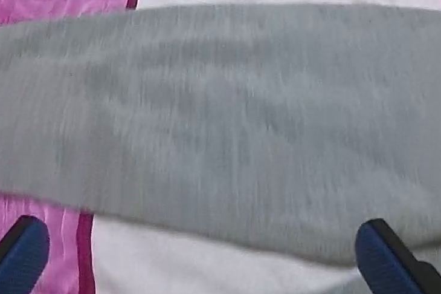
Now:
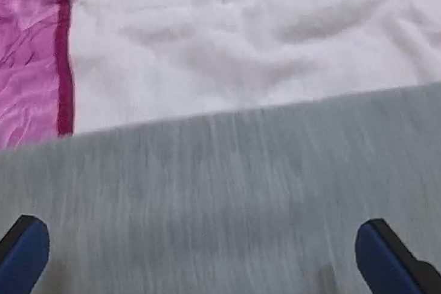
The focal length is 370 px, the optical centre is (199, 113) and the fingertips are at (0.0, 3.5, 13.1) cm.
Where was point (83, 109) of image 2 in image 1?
[142, 1]
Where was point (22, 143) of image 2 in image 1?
[102, 14]
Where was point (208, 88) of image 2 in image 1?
out of view
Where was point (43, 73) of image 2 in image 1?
out of view
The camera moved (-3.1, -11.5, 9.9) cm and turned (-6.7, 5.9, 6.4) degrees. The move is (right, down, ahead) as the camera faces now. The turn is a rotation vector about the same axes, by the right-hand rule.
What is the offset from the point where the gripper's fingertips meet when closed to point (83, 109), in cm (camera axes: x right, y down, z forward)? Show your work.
Match in image 1: (142, 1)
Lens distortion: small
With the camera's turn undone = (142, 1) rotated by (6.7, -5.9, -6.4) degrees = (83, -42)
Shift in y = -42 - 109 = -151 px
Pixels from centre = -42 - 113 = -155 px
Depth = (focal length * move down - pixels from centre * move ahead) / shift = (370 * (-11.5) - (-155) * 9.9) / (-151) = (-4255 - (-1534.5)) / (-151) = -2720.5 / (-151) = 18.0 cm
Right of the camera: about -5.9 cm
Down from the camera: about -0.2 cm
Offset = (right, down, depth) - fingertips = (-5.9, -0.2, 18.0) - (0.0, 3.5, 13.1) = (-5.9, -3.7, 4.9) cm
Between the fingers? no
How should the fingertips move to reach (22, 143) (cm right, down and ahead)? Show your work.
Match in image 1: (102, 14)
Lens distortion: significant, but it mostly cancels in the depth
With the camera's turn undone = (102, 14) rotated by (6.7, -5.9, -6.4) degrees = (41, -24)
Shift in y = -24 - 143 = -167 px
Pixels from centre = -24 - 113 = -137 px
Depth = (focal length * move down - pixels from centre * move ahead) / shift = (370 * (-11.5) - (-137) * 9.9) / (-167) = (-4255 - (-1356.3)) / (-167) = -2898.7 / (-167) = 17.4 cm
Right of the camera: about -9.1 cm
Down from the camera: about 1.6 cm
Offset = (right, down, depth) - fingertips = (-9.1, 1.6, 17.4) - (0.0, 3.5, 13.1) = (-9.1, -1.9, 4.3) cm
Between the fingers? no
